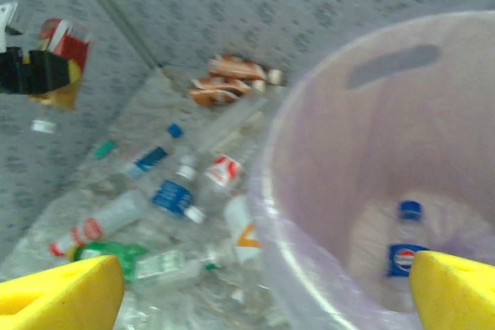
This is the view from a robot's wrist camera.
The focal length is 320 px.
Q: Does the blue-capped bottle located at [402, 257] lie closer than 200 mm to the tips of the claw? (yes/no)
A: No.
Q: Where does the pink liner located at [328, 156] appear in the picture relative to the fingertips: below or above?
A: Above.
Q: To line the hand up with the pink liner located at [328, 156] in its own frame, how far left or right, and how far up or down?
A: Right: 6.6 cm, then down: 7.7 cm.
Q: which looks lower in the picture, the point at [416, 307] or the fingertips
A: The point at [416, 307].
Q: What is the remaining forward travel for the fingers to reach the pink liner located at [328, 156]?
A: 22.4 cm.
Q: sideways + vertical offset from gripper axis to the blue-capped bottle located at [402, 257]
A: Right: 17.0 cm, then down: 21.6 cm.
